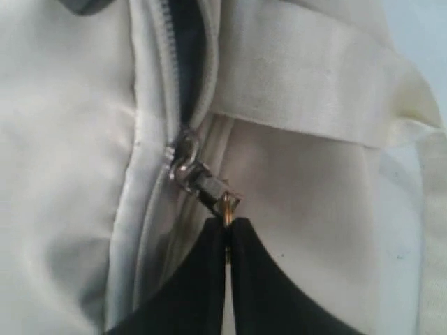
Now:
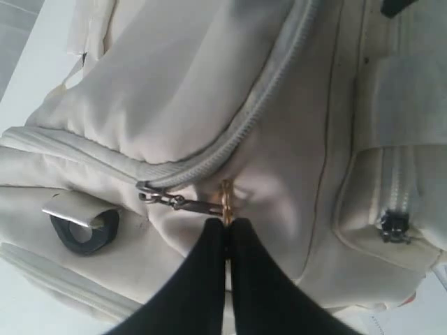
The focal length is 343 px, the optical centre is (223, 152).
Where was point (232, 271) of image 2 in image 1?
on the gripper
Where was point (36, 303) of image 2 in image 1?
out of view
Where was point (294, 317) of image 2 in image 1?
on the gripper
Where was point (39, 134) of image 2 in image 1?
out of view
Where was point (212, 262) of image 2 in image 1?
on the gripper
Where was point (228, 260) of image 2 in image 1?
on the gripper
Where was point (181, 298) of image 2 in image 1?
on the gripper
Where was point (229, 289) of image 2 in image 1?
on the gripper
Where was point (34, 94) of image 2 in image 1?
out of view
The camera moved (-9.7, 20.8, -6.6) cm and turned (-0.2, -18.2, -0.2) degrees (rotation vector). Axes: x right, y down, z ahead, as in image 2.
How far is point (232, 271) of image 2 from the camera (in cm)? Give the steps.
In image 1: it moves with the camera, so can't triangulate
Depth ≈ 9.5 cm
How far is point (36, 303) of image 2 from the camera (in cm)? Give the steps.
In image 1: out of view, so can't triangulate
Depth ≈ 48.5 cm
